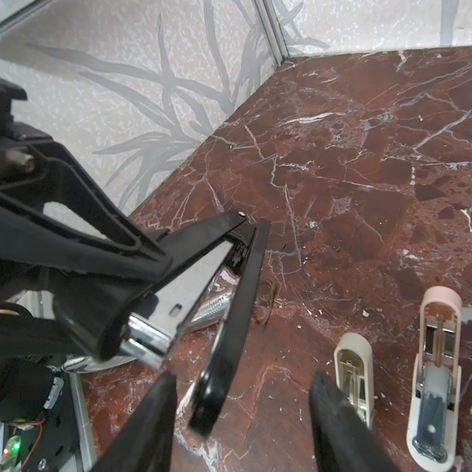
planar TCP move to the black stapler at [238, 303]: Right 0.1 cm / up 0.8 cm.
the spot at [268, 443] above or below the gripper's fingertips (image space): Below.
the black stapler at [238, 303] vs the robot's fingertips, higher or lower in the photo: Higher.
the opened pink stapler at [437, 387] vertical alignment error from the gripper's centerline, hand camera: Down 10.2 cm.
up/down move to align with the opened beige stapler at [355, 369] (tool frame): Down 8.9 cm.
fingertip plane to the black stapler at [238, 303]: 2.7 cm.
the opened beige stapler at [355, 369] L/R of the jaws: Right.
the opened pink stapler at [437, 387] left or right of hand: Right.
